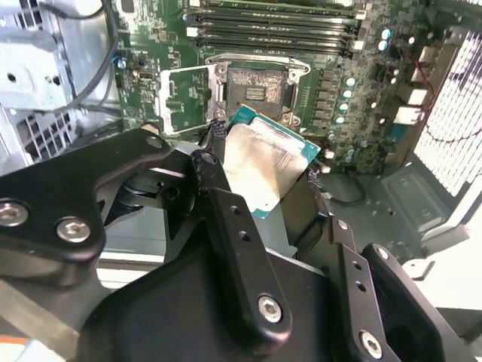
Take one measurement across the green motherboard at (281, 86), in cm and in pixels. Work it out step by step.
Real size ≈ 28.8 cm
Endpoints: (117, 86), (413, 86)
Size in the image = 413 - 117 = 296 px
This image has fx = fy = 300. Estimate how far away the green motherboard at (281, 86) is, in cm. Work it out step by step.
Distance from the camera = focal length * real size / size in the image = 300 * 28.8 / 296 = 29.2 cm
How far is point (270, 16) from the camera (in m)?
0.27
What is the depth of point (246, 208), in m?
0.09
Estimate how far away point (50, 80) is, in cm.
22.2
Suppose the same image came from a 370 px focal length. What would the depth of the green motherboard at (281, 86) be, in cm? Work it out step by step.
Distance from the camera = focal length * real size / size in the image = 370 * 28.8 / 296 = 36.0 cm
